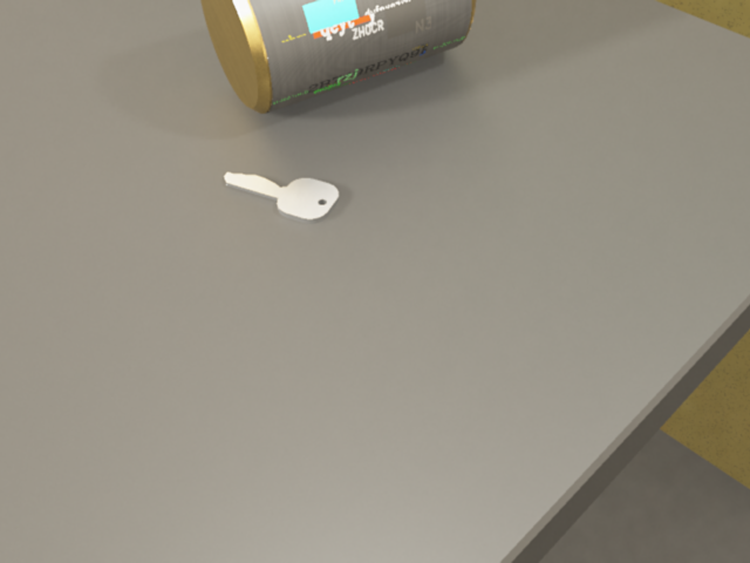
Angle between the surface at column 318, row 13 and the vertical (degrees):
30
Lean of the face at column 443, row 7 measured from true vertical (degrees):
6
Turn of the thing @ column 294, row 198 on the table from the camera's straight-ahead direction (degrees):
61
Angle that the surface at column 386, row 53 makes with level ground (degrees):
74
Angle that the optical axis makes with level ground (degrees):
47
